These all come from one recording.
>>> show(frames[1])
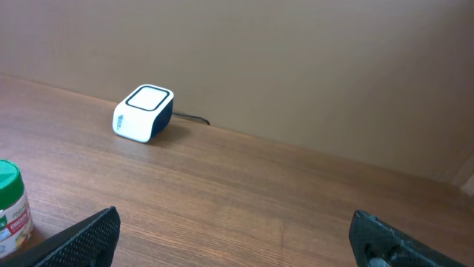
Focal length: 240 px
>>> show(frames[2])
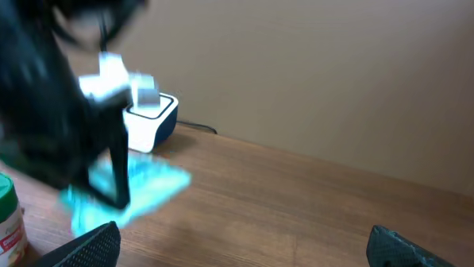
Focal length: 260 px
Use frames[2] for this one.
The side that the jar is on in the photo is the left.
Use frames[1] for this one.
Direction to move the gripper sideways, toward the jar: left.
